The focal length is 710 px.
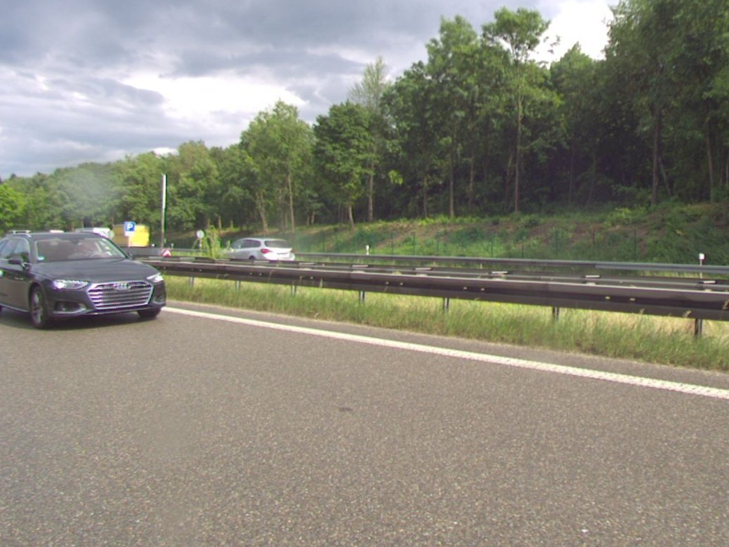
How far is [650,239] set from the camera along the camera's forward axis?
35.7 m

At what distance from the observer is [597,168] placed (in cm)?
5949

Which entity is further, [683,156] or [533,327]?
[683,156]

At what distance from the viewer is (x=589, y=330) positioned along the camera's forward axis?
8.16 metres

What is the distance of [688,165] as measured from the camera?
1746 inches

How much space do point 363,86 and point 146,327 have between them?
70654 millimetres

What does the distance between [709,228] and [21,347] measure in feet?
105

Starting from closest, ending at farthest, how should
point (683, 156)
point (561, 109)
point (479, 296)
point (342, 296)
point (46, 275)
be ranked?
point (479, 296) → point (46, 275) → point (342, 296) → point (683, 156) → point (561, 109)

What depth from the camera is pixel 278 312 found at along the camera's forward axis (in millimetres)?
12769

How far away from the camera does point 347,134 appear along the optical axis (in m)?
61.4

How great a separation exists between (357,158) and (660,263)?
112 ft

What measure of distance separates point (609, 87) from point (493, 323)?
49.1 m

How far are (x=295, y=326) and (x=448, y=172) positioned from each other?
57.8 m

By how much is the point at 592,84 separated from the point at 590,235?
22029 millimetres

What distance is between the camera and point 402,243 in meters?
53.9

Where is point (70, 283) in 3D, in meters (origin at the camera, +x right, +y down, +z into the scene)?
(-4.66, 0.12, 12.34)

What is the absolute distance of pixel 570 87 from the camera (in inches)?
2217

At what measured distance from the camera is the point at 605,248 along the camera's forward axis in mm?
36602

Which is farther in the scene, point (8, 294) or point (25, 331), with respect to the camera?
point (8, 294)

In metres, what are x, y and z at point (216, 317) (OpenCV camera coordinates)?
(-2.52, 0.72, 13.04)

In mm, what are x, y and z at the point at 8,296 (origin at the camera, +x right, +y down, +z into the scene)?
(-5752, 337, 12728)

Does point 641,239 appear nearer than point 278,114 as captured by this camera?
Yes

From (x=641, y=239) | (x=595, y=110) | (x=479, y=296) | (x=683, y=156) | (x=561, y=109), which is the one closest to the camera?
(x=479, y=296)
